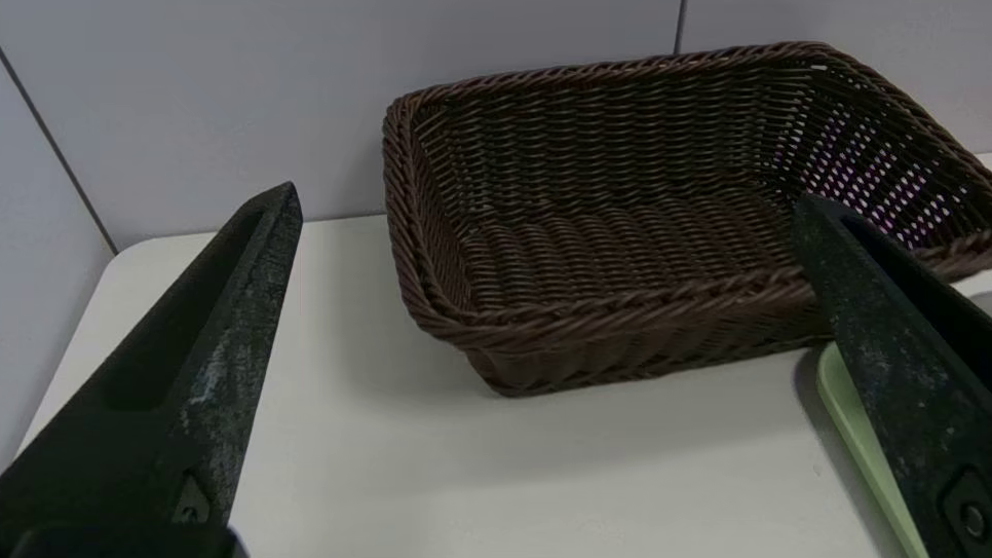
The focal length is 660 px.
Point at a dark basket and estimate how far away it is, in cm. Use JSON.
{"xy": [597, 182], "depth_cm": 45.0}
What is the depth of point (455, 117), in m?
0.41
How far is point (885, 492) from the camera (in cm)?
30.2
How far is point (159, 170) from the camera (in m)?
0.45
